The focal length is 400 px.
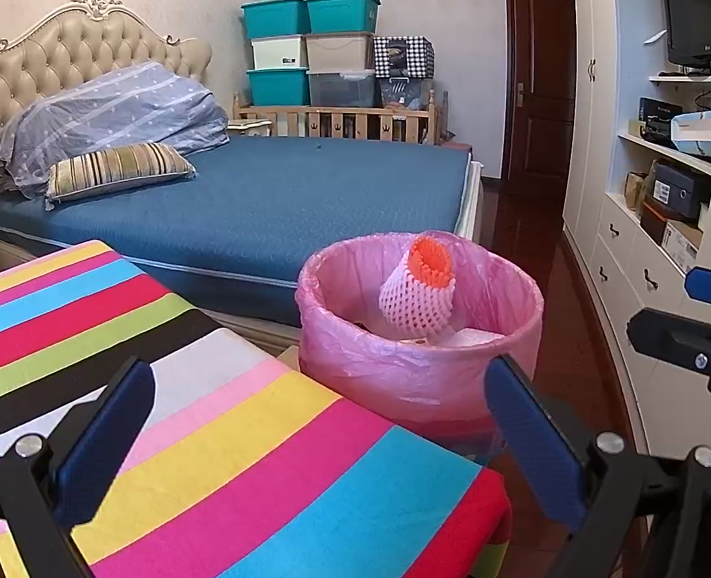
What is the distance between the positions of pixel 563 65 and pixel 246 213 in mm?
3312

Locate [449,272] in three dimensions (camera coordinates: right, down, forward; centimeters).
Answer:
(9.6, -1.6, 40.1)

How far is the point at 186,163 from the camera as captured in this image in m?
1.278

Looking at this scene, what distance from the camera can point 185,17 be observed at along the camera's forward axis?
227.0 cm

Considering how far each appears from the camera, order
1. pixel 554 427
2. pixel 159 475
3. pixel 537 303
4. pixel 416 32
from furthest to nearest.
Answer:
pixel 416 32 > pixel 537 303 > pixel 159 475 > pixel 554 427

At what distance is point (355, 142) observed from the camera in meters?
2.009

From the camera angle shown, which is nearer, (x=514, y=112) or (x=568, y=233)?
(x=568, y=233)

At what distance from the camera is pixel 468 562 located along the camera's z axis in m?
0.167

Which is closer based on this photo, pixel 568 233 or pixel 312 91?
pixel 568 233

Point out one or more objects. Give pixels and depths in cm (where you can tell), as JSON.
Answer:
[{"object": "blue bed", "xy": [270, 205], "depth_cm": 103.0}, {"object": "pink liner", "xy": [419, 341]}, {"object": "striped table", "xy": [192, 471], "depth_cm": 19.9}]

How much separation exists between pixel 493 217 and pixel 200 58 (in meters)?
2.535

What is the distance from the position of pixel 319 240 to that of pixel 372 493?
66.1 cm

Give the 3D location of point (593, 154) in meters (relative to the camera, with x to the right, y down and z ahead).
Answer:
(1.344, -0.703, 1.858)

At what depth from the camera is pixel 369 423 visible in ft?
0.820

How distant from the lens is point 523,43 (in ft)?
9.309

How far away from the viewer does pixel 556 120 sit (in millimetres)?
3053

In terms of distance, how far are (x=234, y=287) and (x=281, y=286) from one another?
0.116 m

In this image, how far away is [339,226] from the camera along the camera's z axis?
35.36 inches
